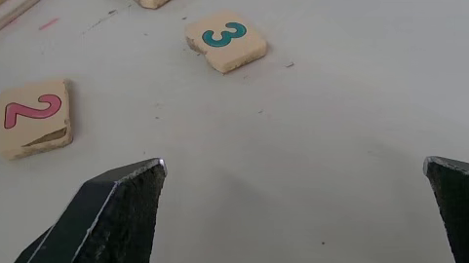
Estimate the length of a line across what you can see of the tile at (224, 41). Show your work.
Actual span ≈ 2.8 cm
Opposite edges: (200, 52), (253, 28)
Span in pixels = √((253 - 200)² + (52 - 28)²) = 58 px
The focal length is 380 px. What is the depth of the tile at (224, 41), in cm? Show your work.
Depth = focal length × actual span / span in pixels = 380 × 2.8 / 58 = 18.3 cm
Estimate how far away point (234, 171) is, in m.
0.132
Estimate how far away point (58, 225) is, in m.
0.063
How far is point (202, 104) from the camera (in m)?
0.153
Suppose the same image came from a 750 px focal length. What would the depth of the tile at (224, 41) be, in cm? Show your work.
Depth = focal length × actual span / span in pixels = 750 × 2.8 / 58 = 36.2 cm
